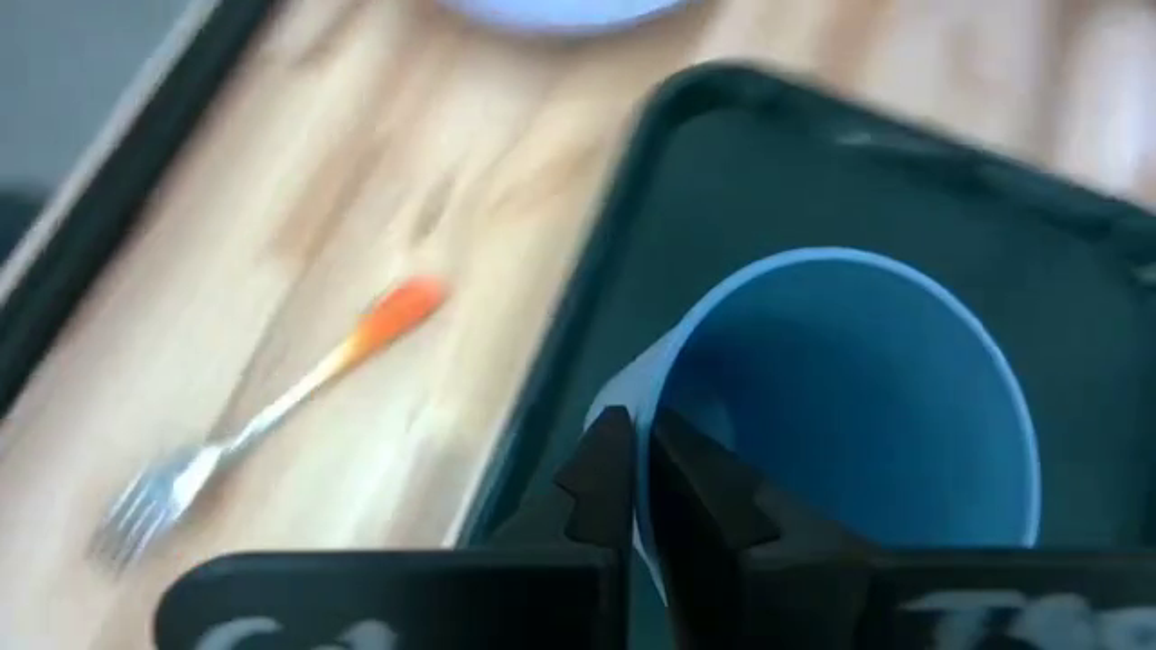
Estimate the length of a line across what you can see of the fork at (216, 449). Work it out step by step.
Real size ≈ 20.6 cm
Edge pixels: (92, 554), (424, 276)
Size in the image = √((424 - 92)² + (554 - 276)²) = 433 px
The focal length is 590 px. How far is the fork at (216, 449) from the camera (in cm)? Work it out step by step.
Distance = focal length × real size / size in the image = 590 × 20.6 / 433 = 28.1 cm
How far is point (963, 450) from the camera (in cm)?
11.9
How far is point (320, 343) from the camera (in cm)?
30.9
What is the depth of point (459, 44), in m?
0.359
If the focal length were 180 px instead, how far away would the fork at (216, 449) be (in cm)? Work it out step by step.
Distance = focal length × real size / size in the image = 180 × 20.6 / 433 = 8.6 cm
